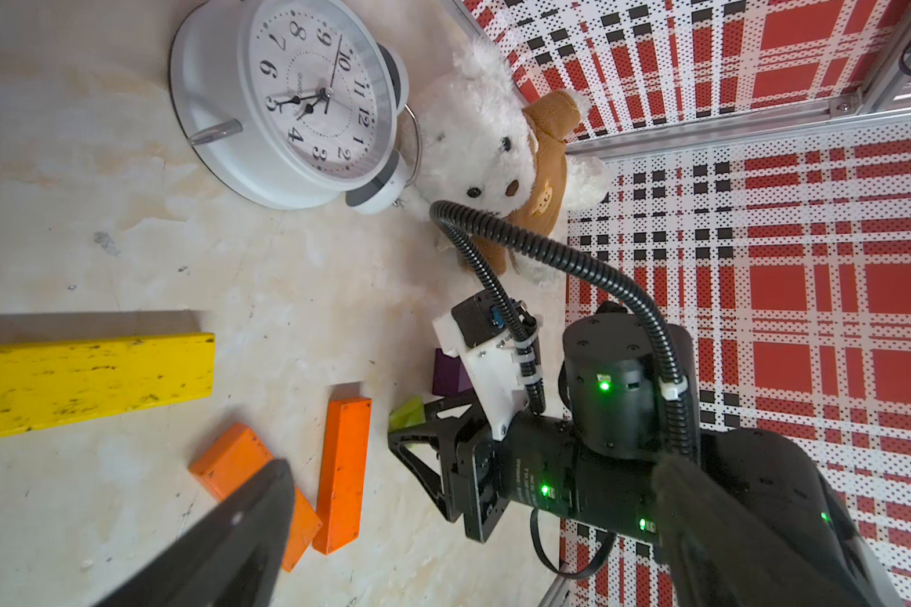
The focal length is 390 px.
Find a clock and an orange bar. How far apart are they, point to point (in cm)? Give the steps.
Clock: at (288, 86), depth ≈ 20.2 cm
Orange bar: at (349, 413), depth ≈ 27.2 cm
Offset in the image plane ≈ 18.4 cm
Depth offset = 27.2 − 20.2 = 7.0 cm
Total distance = √(offset in the image plane² + depth offset²) = √(18.4² + 7.0²) = 19.7 cm
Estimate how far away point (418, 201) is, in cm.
33.8
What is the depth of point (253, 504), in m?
0.079
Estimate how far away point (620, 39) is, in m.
0.524
